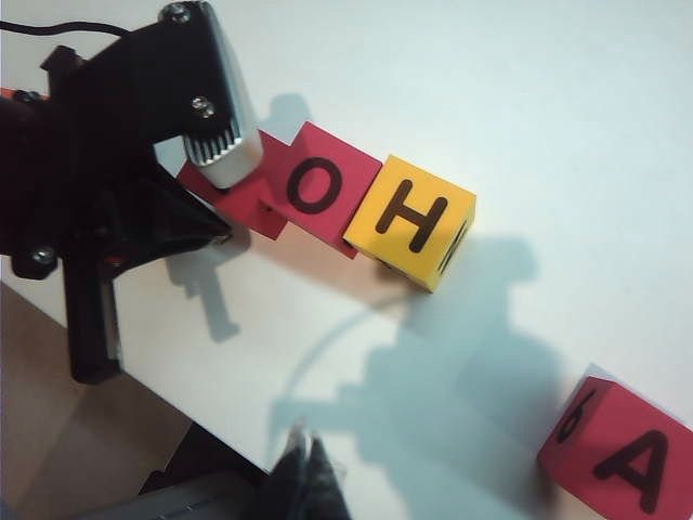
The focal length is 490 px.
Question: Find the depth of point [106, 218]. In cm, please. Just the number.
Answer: 20.3

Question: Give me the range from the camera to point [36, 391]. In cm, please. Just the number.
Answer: 118.7

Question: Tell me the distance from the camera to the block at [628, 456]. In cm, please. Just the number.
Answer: 20.8

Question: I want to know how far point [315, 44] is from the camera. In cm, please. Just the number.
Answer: 33.0

